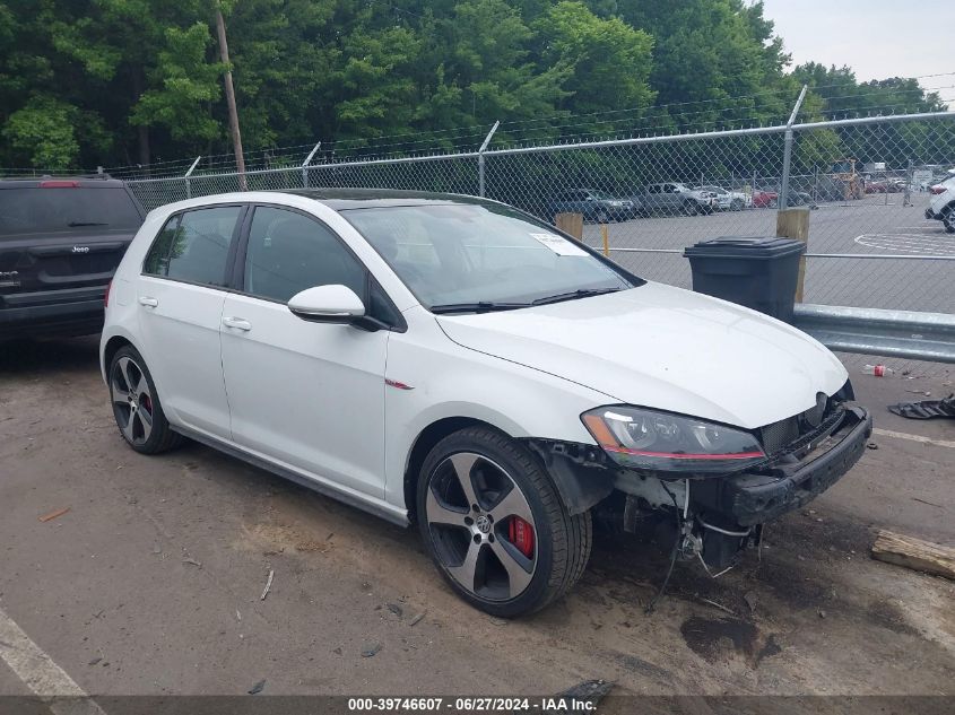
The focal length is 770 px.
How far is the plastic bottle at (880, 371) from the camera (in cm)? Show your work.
Endpoints: (863, 370), (893, 371)
True span ≈ 25.6 cm
Span in pixels = √((893 - 863)² + (371 - 370)²) = 30 px
Depth = focal length · true span / span in pixels = 770 · 25.6 / 30 = 657.1 cm
